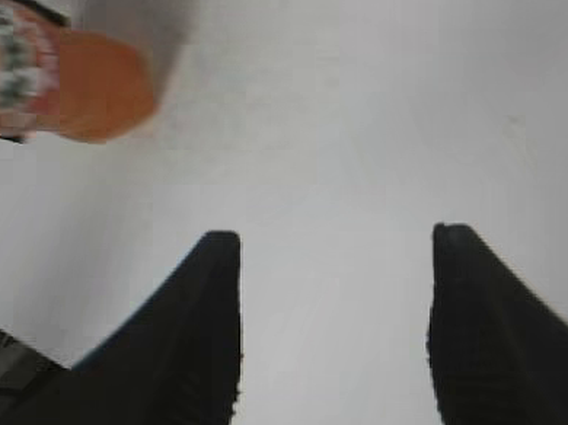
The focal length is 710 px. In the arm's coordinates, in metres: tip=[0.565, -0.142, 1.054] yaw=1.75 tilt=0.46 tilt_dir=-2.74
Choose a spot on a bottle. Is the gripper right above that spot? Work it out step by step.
Bottle: pixel (19, 74)
Spot straight below the gripper: (382, 192)
Offset right in the picture ≈ -0.143 m
Offset up in the picture ≈ 0.054 m
Picture right, in the arm's axes = (cos(yaw), sin(yaw)) = (cos(1.75), sin(1.75)) = (-0.178, 0.984)
Picture up, in the arm's axes = (-sin(yaw), cos(yaw)) = (-0.984, -0.178)
Move = offset right · picture right + offset up · picture up = -0.143 · (-0.178, 0.984) + 0.054 · (-0.984, -0.178) = (-0.028, -0.150) m
Target = tip + move = (0.565, -0.142) + (-0.028, -0.150) = (0.537, -0.292) m
Length of the move = √((-0.028)² + (-0.150)²) = 0.153 m
Lined up (within 0.02 m)? 0.153 ≥ 0.02, so no
